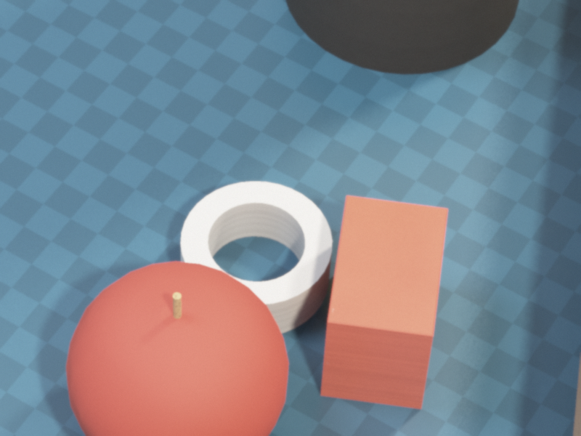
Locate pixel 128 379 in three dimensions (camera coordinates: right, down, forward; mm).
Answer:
(-47, 47, 648)

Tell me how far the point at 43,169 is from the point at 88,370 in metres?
0.125

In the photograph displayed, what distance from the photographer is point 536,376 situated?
28.34 inches

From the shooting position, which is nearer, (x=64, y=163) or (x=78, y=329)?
(x=78, y=329)

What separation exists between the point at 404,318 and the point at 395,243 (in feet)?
0.093

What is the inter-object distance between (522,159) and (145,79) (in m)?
0.136

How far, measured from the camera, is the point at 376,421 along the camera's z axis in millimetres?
707

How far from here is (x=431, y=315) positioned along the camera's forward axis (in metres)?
0.680

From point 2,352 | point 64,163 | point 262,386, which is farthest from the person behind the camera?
point 64,163

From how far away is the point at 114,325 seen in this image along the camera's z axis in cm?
65.6

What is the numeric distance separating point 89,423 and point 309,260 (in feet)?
0.330

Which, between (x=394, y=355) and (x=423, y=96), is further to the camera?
(x=423, y=96)

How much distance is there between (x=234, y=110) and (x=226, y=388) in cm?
15.8

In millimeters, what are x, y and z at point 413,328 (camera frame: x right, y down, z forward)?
(38, 34, 677)

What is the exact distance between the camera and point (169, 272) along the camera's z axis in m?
0.667

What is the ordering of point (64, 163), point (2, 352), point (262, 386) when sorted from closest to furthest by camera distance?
point (262, 386), point (2, 352), point (64, 163)

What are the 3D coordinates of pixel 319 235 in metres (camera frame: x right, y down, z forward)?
(0.009, 0.006, 0.726)

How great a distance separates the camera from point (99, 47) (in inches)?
31.33

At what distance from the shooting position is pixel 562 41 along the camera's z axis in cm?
80.6

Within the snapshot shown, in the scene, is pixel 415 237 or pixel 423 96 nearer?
pixel 415 237

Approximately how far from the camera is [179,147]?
770mm

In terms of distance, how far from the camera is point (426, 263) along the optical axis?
2.269ft
